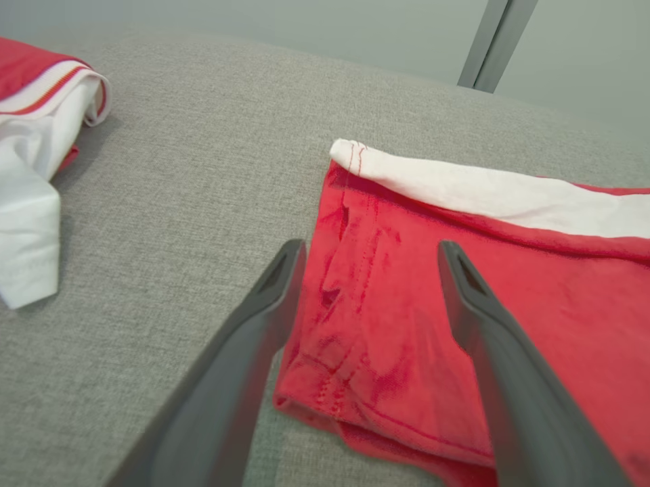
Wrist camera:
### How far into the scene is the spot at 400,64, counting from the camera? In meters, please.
approx. 0.570 meters

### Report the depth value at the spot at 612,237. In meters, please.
approx. 0.150 meters

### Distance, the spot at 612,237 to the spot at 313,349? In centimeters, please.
approx. 15.8 centimeters

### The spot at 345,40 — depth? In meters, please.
approx. 0.555 meters

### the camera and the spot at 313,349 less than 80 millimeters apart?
no

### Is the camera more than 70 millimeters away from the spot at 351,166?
yes

